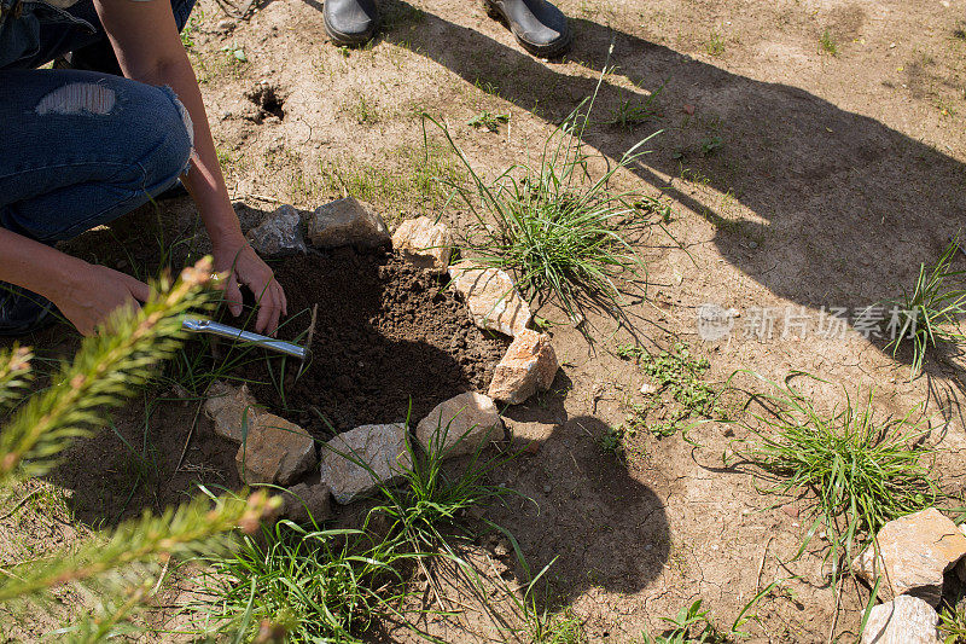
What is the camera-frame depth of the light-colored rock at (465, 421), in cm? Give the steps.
Edge pixels: (419, 444), (497, 410)
Actual size across the line of sight: about 27.9 cm
Apparent size = sqrt((497 - 419)^2 + (444 - 410)^2) = 85 px
Focal length: about 660 px
Depth = focal length * actual size / apparent size = 660 * 27.9 / 85 = 216.6 cm
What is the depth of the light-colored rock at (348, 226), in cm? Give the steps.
Edge pixels: (307, 232), (388, 231)
Actual size across the line of sight: about 31.4 cm
Apparent size = sqrt((388 - 307)^2 + (232 - 231)^2) = 81 px
Depth = focal length * actual size / apparent size = 660 * 31.4 / 81 = 255.9 cm
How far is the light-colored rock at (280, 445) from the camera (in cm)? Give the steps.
Edge pixels: (235, 458), (316, 458)
Actual size across the line of sight: about 25.1 cm
Apparent size = 316 - 235 = 81 px
Depth = focal length * actual size / apparent size = 660 * 25.1 / 81 = 204.5 cm
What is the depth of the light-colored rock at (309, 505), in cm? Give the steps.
Edge pixels: (282, 504), (331, 504)
Actual size across the line of sight: about 14.5 cm
Apparent size = 331 - 282 = 49 px
Depth = focal length * actual size / apparent size = 660 * 14.5 / 49 = 195.3 cm
